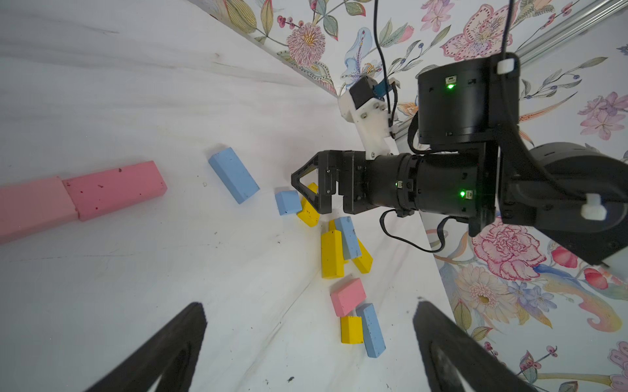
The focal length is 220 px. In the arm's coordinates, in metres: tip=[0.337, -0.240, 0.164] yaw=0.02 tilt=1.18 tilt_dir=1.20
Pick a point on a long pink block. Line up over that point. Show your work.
Long pink block: at (101, 192)
Spot straight below the gripper: (194, 327)
Gap right in the picture ≈ -0.095 m
Gap up in the picture ≈ 0.083 m
Picture right, in the arm's axes = (cos(yaw), sin(yaw)) = (cos(0.02), sin(0.02)) = (1.000, 0.020)
Picture up, in the arm's axes = (-sin(yaw), cos(yaw)) = (-0.020, 1.000)
Move = gap right × picture right + gap up × picture up = -0.095 × (1.000, 0.020) + 0.083 × (-0.020, 1.000) = (-0.097, 0.081) m
Target = tip + move = (0.337, -0.240) + (-0.097, 0.081) = (0.240, -0.159) m
Distance to move = √((-0.097)² + 0.081²) = 0.126 m
Lined up before the move (within 0.02 m)? 0.126 ≥ 0.02, so no
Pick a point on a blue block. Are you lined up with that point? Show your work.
Blue block: at (225, 162)
Spot straight below the gripper: (194, 327)
Gap right in the picture ≈ -0.012 m, after correcting for the viewing angle (in raw pixels, the point is right of the landing spot)
Gap up in the picture ≈ 0.154 m
Picture right, in the arm's axes = (cos(yaw), sin(yaw)) = (cos(0.02), sin(0.02)) = (1.000, 0.020)
Picture up, in the arm's axes = (-sin(yaw), cos(yaw)) = (-0.020, 1.000)
Move = gap right × picture right + gap up × picture up = -0.012 × (1.000, 0.020) + 0.154 × (-0.020, 1.000) = (-0.015, 0.154) m
Target = tip + move = (0.337, -0.240) + (-0.015, 0.154) = (0.322, -0.086) m
Distance to move = √((-0.015)² + 0.154²) = 0.155 m
Lined up (within 0.02 m)? 0.155 ≥ 0.02, so no
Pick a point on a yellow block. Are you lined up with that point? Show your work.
Yellow block: at (352, 336)
Spot straight below the gripper: (194, 327)
Gap right in the picture ≈ 0.195 m
Gap up in the picture ≈ -0.007 m
Picture right, in the arm's axes = (cos(yaw), sin(yaw)) = (cos(0.02), sin(0.02)) = (1.000, 0.020)
Picture up, in the arm's axes = (-sin(yaw), cos(yaw)) = (-0.020, 1.000)
Move = gap right × picture right + gap up × picture up = 0.195 × (1.000, 0.020) + (-0.007) × (-0.020, 1.000) = (0.195, -0.003) m
Target = tip + move = (0.337, -0.240) + (0.195, -0.003) = (0.532, -0.243) m
Distance to move = √(0.195² + (-0.003)²) = 0.195 m
Lined up (within 0.02 m)? 0.195 ≥ 0.02, so no
